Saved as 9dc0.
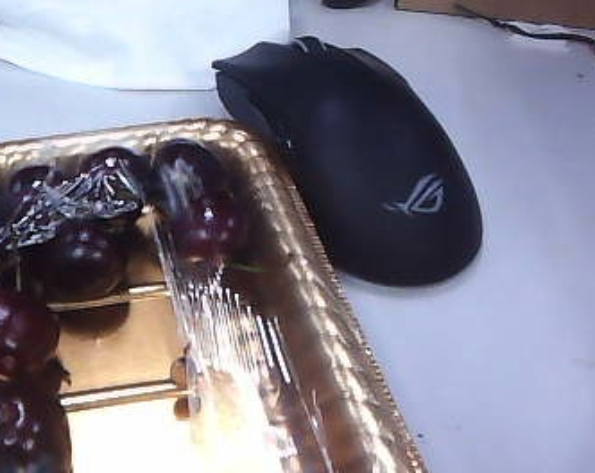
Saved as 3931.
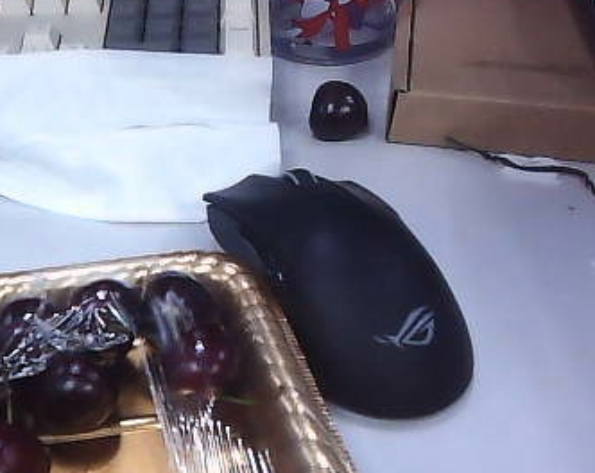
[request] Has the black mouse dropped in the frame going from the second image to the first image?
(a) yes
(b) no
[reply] b
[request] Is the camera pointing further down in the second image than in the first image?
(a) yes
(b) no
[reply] b
